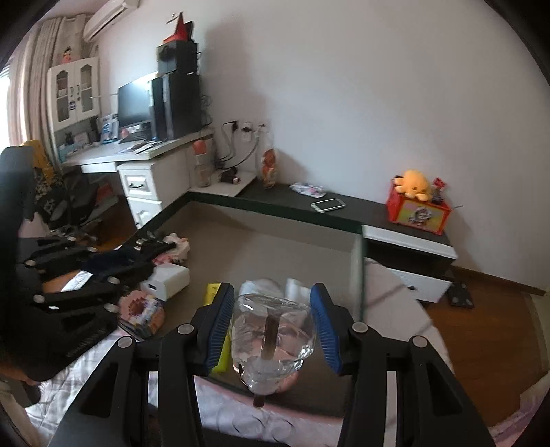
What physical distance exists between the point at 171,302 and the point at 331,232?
0.224m

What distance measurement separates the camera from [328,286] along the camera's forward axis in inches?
9.72

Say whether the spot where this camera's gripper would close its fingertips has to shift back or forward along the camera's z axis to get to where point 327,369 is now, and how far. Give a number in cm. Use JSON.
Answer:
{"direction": "forward", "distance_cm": 3.0}

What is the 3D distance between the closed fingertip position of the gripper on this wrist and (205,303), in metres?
0.118

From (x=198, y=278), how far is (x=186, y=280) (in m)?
0.024

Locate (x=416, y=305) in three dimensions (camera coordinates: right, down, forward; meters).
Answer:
(0.187, 0.090, 0.213)

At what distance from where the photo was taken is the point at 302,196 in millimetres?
1099

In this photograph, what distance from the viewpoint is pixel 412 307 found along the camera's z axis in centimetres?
21.2

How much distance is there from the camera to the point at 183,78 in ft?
2.677

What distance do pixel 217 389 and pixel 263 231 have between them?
229 mm

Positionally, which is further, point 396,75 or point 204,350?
point 396,75

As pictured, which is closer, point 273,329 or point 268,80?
point 273,329

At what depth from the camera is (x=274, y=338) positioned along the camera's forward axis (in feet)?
0.325

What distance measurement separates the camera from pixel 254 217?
0.312 m

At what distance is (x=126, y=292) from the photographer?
0.431 feet

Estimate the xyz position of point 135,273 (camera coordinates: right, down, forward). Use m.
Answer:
(-0.109, 0.031, 0.144)

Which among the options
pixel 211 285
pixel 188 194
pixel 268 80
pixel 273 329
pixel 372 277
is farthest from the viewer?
pixel 268 80

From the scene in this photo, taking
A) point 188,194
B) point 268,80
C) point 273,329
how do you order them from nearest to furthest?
point 273,329 < point 188,194 < point 268,80

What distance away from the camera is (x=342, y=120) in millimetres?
930

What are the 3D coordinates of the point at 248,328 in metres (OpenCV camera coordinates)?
(-0.012, 0.049, 0.105)

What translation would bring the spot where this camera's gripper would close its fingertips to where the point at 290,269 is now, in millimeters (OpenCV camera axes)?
(24, 6, 141)

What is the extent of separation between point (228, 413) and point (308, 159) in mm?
1166

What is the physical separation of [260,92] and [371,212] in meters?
0.878

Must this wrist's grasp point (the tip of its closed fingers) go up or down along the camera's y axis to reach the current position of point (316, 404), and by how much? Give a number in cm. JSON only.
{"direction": "down", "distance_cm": 10.5}

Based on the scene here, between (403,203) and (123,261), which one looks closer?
(123,261)

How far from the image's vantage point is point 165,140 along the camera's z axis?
3.042 feet

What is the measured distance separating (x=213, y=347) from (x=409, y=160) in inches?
48.10
